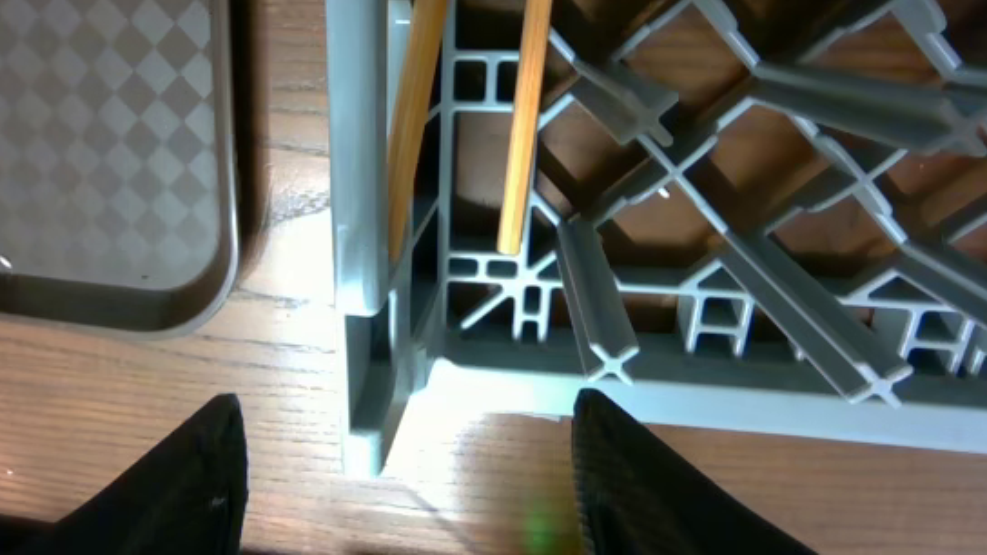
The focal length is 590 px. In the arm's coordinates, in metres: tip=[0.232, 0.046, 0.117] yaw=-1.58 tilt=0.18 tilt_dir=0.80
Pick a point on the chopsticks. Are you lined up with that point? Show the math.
Chopsticks: pixel (527, 84)
Going straight down, the gripper lands at: (459, 216)
Gap right in the picture ≈ 0.021 m
Gap up in the picture ≈ 0.049 m
Picture right, in the arm's axes = (cos(yaw), sin(yaw)) = (cos(-1.58), sin(-1.58)) = (-0.009, -1.000)
Picture up, in the arm's axes = (-sin(yaw), cos(yaw)) = (1.000, -0.009)
Move = gap right × picture right + gap up × picture up = 0.021 × (-0.009, -1.000) + 0.049 × (1.000, -0.009) = (0.049, -0.021) m
New position = tip + move = (0.232, 0.046) + (0.049, -0.021) = (0.281, 0.025) m
Distance to move = √(0.049² + (-0.021)²) = 0.053 m
Lined up (within 0.02 m)? 0.053 ≥ 0.02, so no
